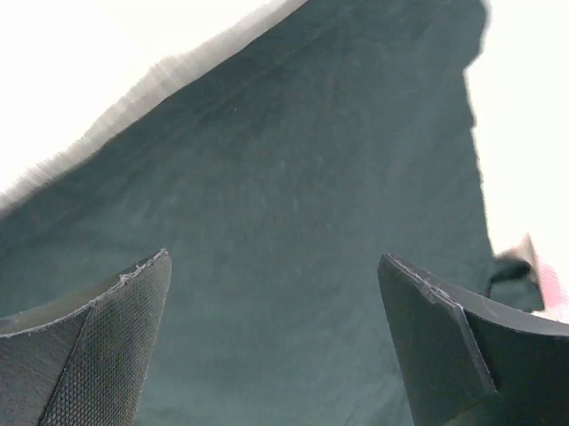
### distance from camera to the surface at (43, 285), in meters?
0.245 m

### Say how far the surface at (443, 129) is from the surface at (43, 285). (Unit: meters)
0.359 m

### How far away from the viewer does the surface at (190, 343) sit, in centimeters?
30.0 cm

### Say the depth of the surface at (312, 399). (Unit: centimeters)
39.8 cm

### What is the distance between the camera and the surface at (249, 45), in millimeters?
237 mm

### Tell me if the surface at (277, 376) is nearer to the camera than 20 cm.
no

